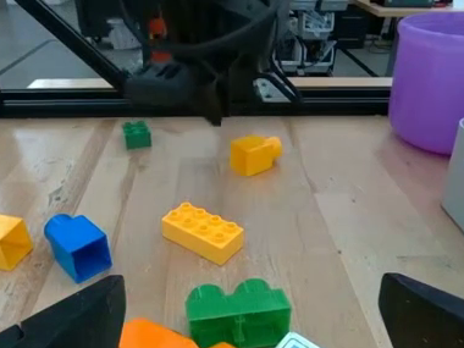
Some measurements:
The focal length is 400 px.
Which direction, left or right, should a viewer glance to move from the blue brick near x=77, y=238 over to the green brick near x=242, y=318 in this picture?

right

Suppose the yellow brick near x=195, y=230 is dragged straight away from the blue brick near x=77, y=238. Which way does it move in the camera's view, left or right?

right

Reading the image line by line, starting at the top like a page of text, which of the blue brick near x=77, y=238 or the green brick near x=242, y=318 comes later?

the green brick

